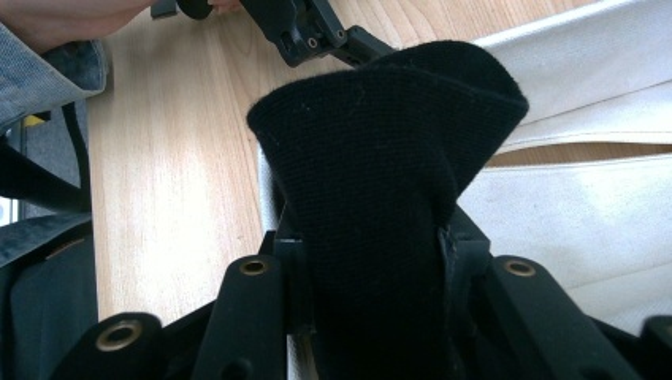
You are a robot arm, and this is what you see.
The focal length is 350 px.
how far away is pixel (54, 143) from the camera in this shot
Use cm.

Approximately 103.6 centimetres

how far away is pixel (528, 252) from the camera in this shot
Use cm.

Approximately 17.8 centimetres

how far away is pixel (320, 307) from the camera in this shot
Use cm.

Approximately 8.0 centimetres

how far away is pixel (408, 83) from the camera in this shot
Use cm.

Approximately 6.6 centimetres

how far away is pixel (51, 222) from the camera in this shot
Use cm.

Approximately 37.2 centimetres

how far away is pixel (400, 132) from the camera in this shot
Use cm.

Approximately 6.8 centimetres

